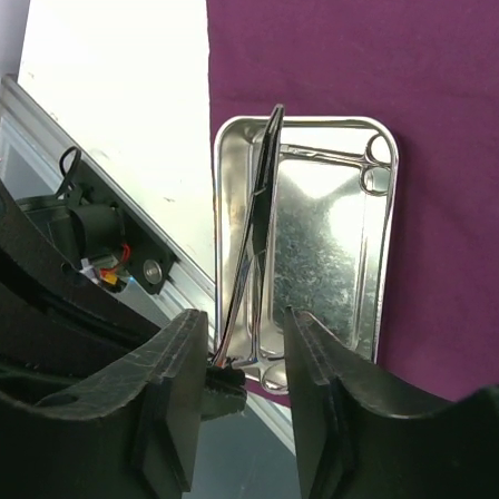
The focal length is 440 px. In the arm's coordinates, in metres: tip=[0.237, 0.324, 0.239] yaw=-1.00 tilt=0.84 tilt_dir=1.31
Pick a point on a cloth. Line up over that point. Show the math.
Cloth: pixel (485, 84)
Where the gripper would land: (426, 213)
Error right in the image: about 0.027 m
Error up in the image: about 0.090 m
Image right, in the arm's axes = (cos(yaw), sin(yaw)) = (cos(-1.00), sin(-1.00)) = (0.540, -0.841)
Image up, in the arm's axes = (-sin(yaw), cos(yaw)) = (0.841, 0.540)
Move = error right * image right + error up * image up = 0.027 * (0.540, -0.841) + 0.090 * (0.841, 0.540) = (0.090, 0.026) m
New position = tip + move = (0.237, 0.324) + (0.090, 0.026) = (0.327, 0.350) m
Length of the move = sqrt(0.090^2 + 0.026^2) = 0.094 m
Lined up to begin with (within 0.02 m)? 0.094 >= 0.02, so no
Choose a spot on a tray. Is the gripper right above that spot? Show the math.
Tray: pixel (331, 221)
Where the gripper would land: (426, 213)
Error right in the image: about -0.078 m
Error up in the image: about -0.015 m
Image right, in the arm's axes = (cos(yaw), sin(yaw)) = (cos(-1.00), sin(-1.00)) = (0.540, -0.841)
Image up, in the arm's axes = (-sin(yaw), cos(yaw)) = (0.841, 0.540)
Move = error right * image right + error up * image up = -0.078 * (0.540, -0.841) + (-0.015) * (0.841, 0.540) = (-0.055, 0.057) m
New position = tip + move = (0.237, 0.324) + (-0.055, 0.057) = (0.182, 0.381) m
Length of the move = sqrt((-0.055)^2 + 0.057^2) = 0.079 m
Lined up (within 0.02 m)? 0.079 >= 0.02, so no
